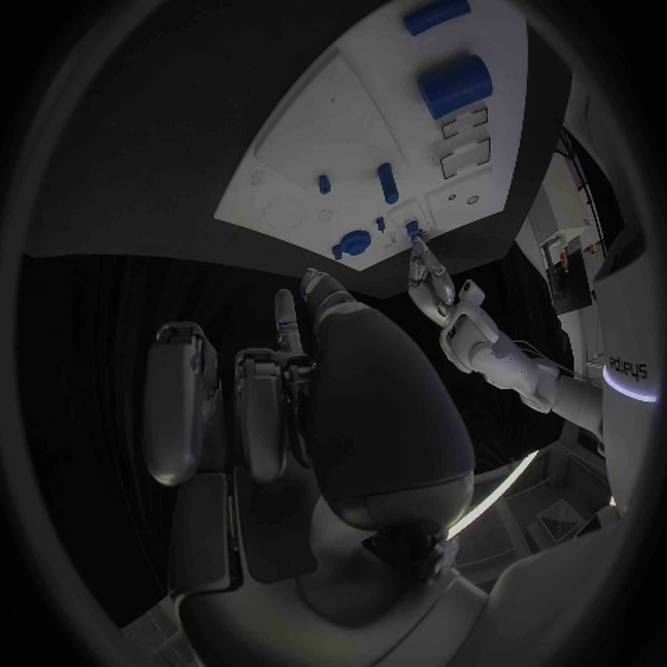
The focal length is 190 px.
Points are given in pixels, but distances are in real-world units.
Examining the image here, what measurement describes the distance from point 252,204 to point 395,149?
0.608ft

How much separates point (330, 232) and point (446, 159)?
212 mm

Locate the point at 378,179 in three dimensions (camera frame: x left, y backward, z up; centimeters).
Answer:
(-6.1, -19.7, 15.2)

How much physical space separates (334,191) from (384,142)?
79 millimetres

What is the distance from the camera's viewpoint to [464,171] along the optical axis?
18.7 centimetres

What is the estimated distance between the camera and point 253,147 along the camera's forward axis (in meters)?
0.143

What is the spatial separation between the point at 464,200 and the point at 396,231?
5.56 inches

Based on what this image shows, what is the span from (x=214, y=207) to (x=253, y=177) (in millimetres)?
74

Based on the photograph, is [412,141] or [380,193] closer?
[412,141]

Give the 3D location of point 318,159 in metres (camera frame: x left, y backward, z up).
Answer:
(0.011, -0.161, 0.144)

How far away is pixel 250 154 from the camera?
0.148 m

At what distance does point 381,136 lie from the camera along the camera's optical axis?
0.142m

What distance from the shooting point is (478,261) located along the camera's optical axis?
54.1cm

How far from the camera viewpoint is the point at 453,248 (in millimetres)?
438

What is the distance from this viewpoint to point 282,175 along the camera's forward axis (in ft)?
0.606

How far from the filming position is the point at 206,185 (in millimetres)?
167

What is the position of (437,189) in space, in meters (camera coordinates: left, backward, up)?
(-0.167, -0.228, 0.178)

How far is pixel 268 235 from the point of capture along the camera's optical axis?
0.295 meters

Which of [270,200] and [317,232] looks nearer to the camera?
[270,200]

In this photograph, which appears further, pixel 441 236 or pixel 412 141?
pixel 441 236

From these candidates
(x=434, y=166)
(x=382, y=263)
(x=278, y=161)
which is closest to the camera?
(x=278, y=161)

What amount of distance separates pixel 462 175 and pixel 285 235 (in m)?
0.294

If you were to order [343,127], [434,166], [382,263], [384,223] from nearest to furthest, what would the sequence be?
1. [343,127]
2. [434,166]
3. [384,223]
4. [382,263]
